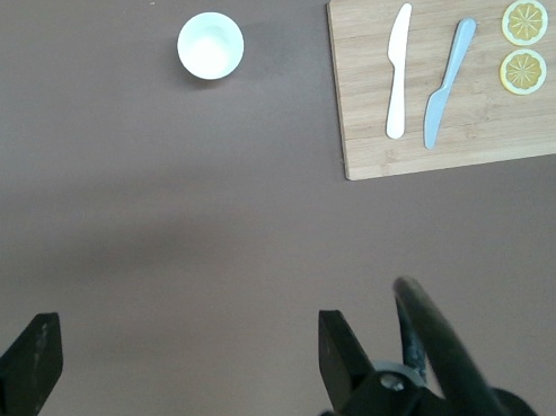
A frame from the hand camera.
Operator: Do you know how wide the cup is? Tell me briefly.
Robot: Around 8.1 cm, I'd say.
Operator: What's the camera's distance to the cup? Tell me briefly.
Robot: 56.2 cm from the camera.
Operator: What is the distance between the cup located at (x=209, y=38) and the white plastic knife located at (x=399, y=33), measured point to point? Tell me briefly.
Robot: I'd say 24.5 cm.
